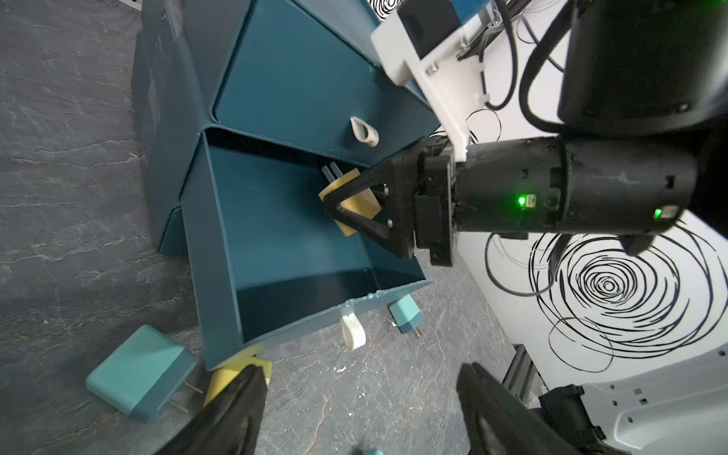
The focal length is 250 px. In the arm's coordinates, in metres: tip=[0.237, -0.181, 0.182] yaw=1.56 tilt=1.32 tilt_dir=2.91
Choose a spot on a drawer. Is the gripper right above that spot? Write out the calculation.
Drawer: at (299, 82)
Going straight down, the gripper lands at: (208, 435)
Gap right in the picture ~ -0.061 m, ignoring height (the point only appears right of the landing spot because of the viewpoint)
Gap up in the picture ~ 0.126 m
Picture right, in the arm's axes = (cos(yaw), sin(yaw)) = (cos(1.56), sin(1.56)) = (0.011, 1.000)
Picture up, in the arm's axes = (-sin(yaw), cos(yaw)) = (-1.000, 0.011)
Move = gap right * picture right + gap up * picture up = -0.061 * (0.011, 1.000) + 0.126 * (-1.000, 0.011) = (-0.127, -0.060) m
New position = tip + move = (0.237, -0.181) + (-0.127, -0.060) = (0.110, -0.241) m
Length of the move = sqrt((-0.127)**2 + (-0.060)**2) = 0.140 m
Lined up (within 0.02 m)? 0.140 >= 0.02, so no
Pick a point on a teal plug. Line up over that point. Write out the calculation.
Teal plug: at (403, 308)
Going straight down, the gripper lands at: (208, 435)
Gap right in the picture ~ 0.213 m
Gap up in the picture ~ 0.160 m
Picture right, in the arm's axes = (cos(yaw), sin(yaw)) = (cos(1.56), sin(1.56)) = (0.011, 1.000)
Picture up, in the arm's axes = (-sin(yaw), cos(yaw)) = (-1.000, 0.011)
Move = gap right * picture right + gap up * picture up = 0.213 * (0.011, 1.000) + 0.160 * (-1.000, 0.011) = (-0.158, 0.215) m
New position = tip + move = (0.237, -0.181) + (-0.158, 0.215) = (0.079, 0.034) m
Length of the move = sqrt((-0.158)**2 + 0.215**2) = 0.267 m
Lined up already (within 0.02 m)? 0.267 >= 0.02, so no
